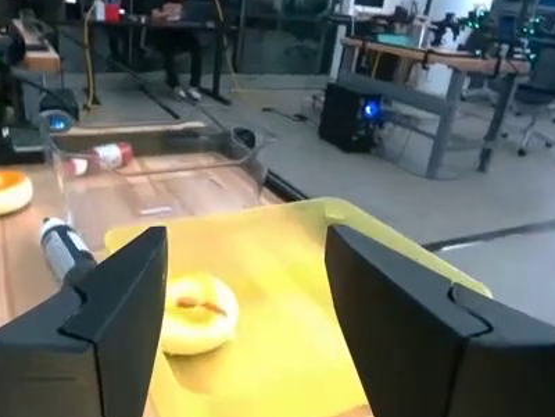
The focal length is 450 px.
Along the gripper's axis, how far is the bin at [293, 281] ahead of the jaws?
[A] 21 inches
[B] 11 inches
[B] 11 inches
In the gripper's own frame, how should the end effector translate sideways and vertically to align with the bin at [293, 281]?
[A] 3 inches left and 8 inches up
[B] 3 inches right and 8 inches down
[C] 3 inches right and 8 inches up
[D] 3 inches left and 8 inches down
[B] 3 inches right and 8 inches down
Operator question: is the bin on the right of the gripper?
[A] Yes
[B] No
[A] Yes
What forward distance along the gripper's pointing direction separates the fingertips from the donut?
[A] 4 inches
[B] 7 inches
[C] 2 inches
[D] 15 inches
[B] 7 inches
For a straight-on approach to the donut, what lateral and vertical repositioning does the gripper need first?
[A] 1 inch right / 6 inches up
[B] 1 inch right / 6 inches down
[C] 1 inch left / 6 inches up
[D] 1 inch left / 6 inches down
[D] 1 inch left / 6 inches down
